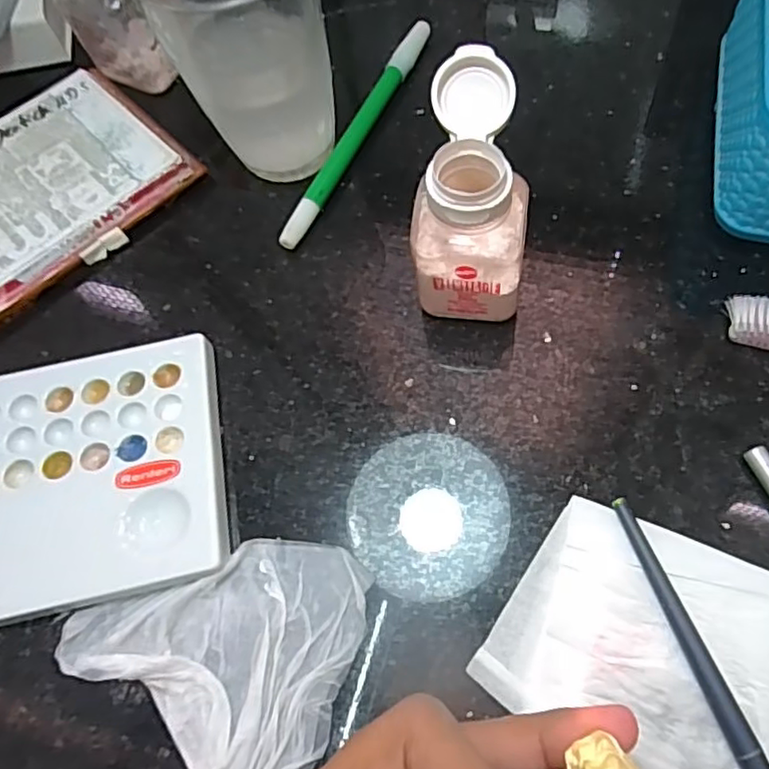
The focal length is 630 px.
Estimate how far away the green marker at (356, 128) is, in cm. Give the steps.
Opposite edges: (428, 21), (283, 249)
Physical span across the view ~ 12.8 cm
Span in pixels = sqrt((428 - 283)**2 + (249 - 21)**2) = 270 px
Distance from the camera = focal length * physical span / span in pixels = 630 * 12.8 / 270 = 29.9 cm
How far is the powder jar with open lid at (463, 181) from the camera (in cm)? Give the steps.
Opposite edges: (487, 45), (459, 319)
Physical span across the view ~ 10.5 cm
Span in pixels = sqrt((487 - 459)**2 + (319 - 45)**2) = 275 px
Distance from the camera = focal length * physical span / span in pixels = 630 * 10.5 / 275 = 24.1 cm
